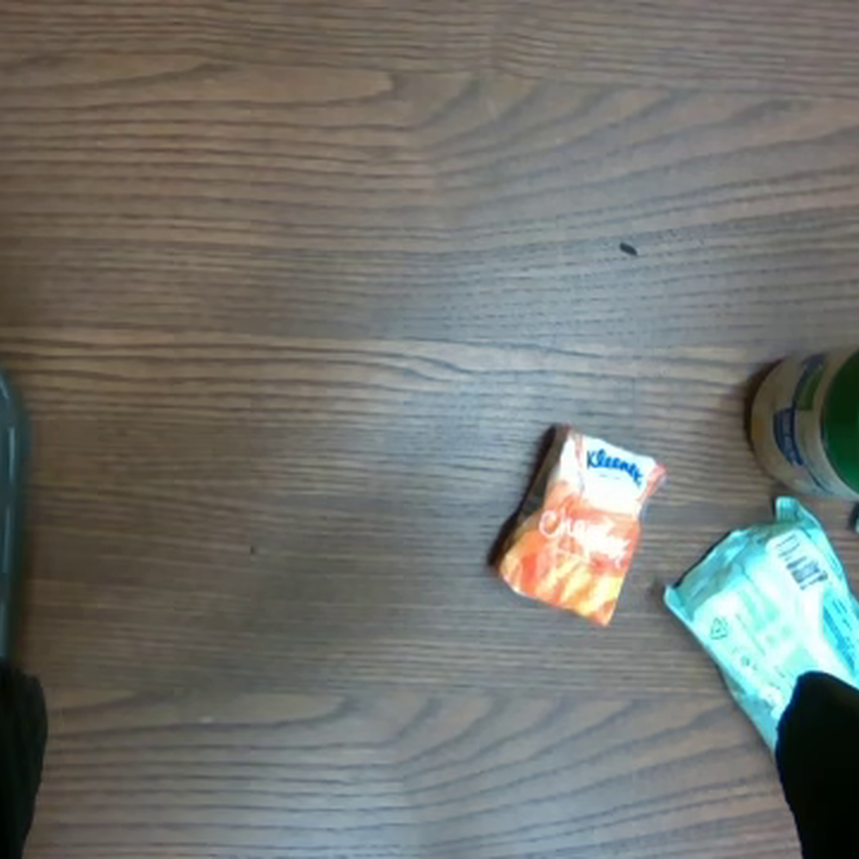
Prompt: is the orange tissue pack thinner than 10 centimetres across
Reply YES or NO.
Response: YES

Prompt: From the image, estimate how long the orange tissue pack really is. In cm, please. Roughly is fine. Don't use digits.
Response: seven centimetres

